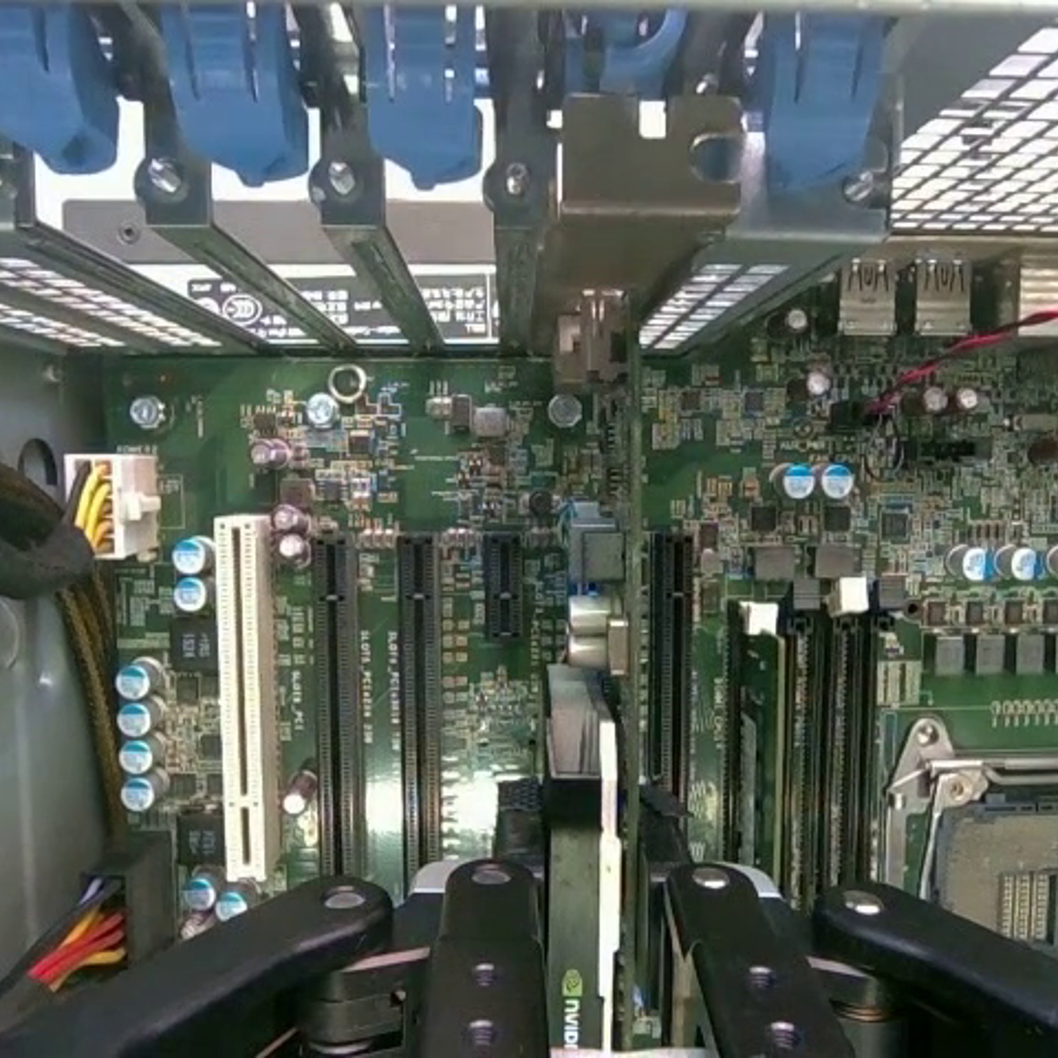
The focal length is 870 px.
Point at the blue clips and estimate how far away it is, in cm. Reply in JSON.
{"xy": [419, 91], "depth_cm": 8.7}
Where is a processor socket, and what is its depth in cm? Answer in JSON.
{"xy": [1032, 849], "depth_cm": 22.3}
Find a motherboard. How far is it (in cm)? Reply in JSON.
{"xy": [439, 441], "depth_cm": 21.1}
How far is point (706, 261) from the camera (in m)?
0.116
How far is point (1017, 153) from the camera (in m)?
0.127
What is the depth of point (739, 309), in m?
0.152
